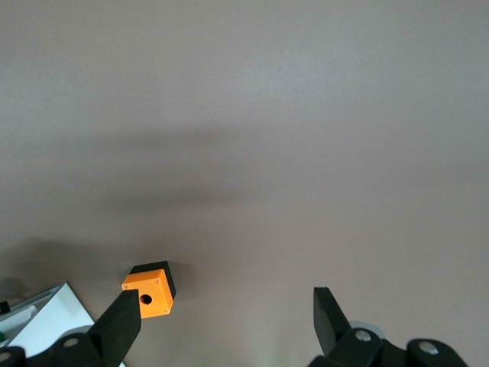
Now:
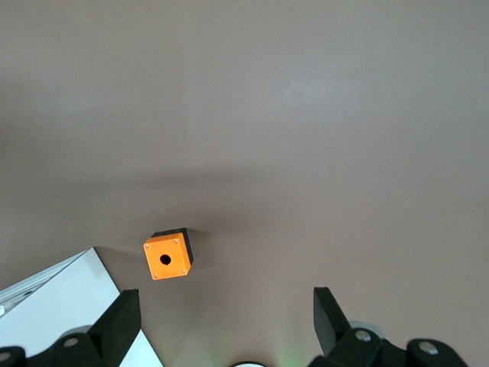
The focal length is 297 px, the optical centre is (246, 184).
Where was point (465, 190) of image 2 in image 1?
[453, 219]
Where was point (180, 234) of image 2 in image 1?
[161, 270]
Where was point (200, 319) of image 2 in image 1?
[185, 348]
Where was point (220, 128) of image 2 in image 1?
[202, 158]
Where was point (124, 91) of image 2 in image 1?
[93, 117]
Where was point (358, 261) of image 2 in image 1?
[346, 288]
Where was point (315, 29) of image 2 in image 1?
[306, 52]
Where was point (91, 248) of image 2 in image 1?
[64, 284]
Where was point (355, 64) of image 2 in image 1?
[348, 91]
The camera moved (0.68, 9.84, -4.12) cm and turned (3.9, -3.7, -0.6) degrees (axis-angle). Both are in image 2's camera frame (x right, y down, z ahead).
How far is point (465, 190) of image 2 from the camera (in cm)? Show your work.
In image 1: (453, 219)
Lens distortion: small
Corrected for the turn = (453, 219) rotated by (-3.9, 3.7, 0.6) degrees = (485, 244)
Disparity in y = 244 - 190 = 54 px
Pixels from centre = 244 - 184 = 60 px
Depth = (focal length · move down - pixels from centre · move ahead) / disparity = (297 · 9.84 - 60 · (-4.12)) / 54 = (2922.48 - (-247.2)) / 54 = 3169.68 / 54 = 58.7 cm
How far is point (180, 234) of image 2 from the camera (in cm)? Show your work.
In image 1: (161, 270)
Lens distortion: small
Corrected for the turn = (161, 270) rotated by (-3.9, 3.7, 0.6) degrees = (179, 290)
Disparity in y = 290 - 234 = 56 px
Pixels from centre = 290 - 184 = 106 px
Depth = (focal length · move down - pixels from centre · move ahead) / disparity = (297 · 9.84 - 106 · (-4.12)) / 56 = (2922.48 - (-436.72)) / 56 = 3359.2 / 56 = 60.0 cm
